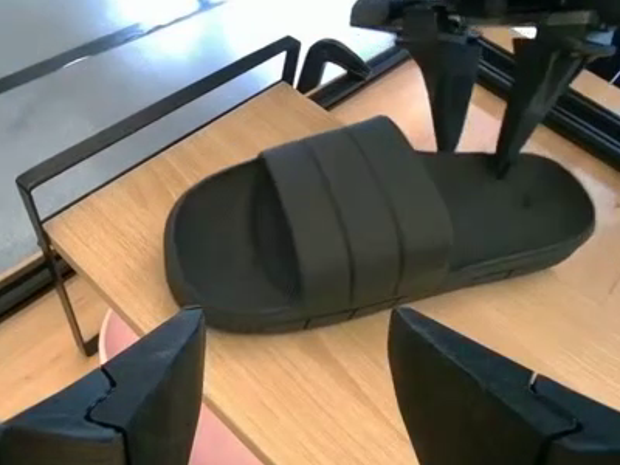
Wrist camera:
<question>Tell me: pixel column 234, row 171 or pixel column 28, row 78, which is nearer the camera?
[a] pixel column 28, row 78 [b] pixel column 234, row 171</question>
<answer>b</answer>
<question>Where along the depth axis is the slide at pixel column 375, row 225, counting from the camera?
[a] 105 millimetres [b] 230 millimetres [c] 501 millimetres</question>
<answer>b</answer>
<question>Range to pixel column 378, row 174?
[a] 935 millimetres [b] 1829 millimetres [c] 478 millimetres [d] 245 millimetres</question>
<answer>d</answer>
<question>Please compute the straight-line distance between the slide at pixel column 375, row 225 and pixel column 41, row 25.
[a] 4516 millimetres [b] 2193 millimetres</question>
<answer>b</answer>
<question>How much distance separates the camera from pixel column 41, row 25?
[a] 5228 millimetres [b] 1916 millimetres [c] 3165 millimetres</question>
<answer>b</answer>
<question>What's the z-distance of pixel column 200, row 144 from the camera?
[a] 312 millimetres [b] 216 millimetres</question>
<answer>a</answer>
